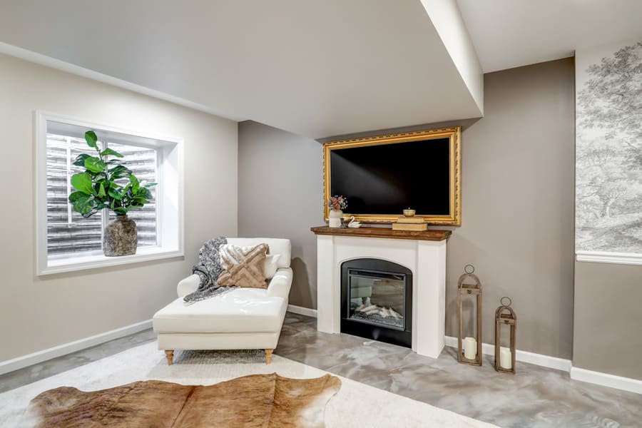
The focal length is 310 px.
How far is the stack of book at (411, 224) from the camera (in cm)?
293.8
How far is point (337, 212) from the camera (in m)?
3.37
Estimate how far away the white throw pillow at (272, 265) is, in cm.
342.6
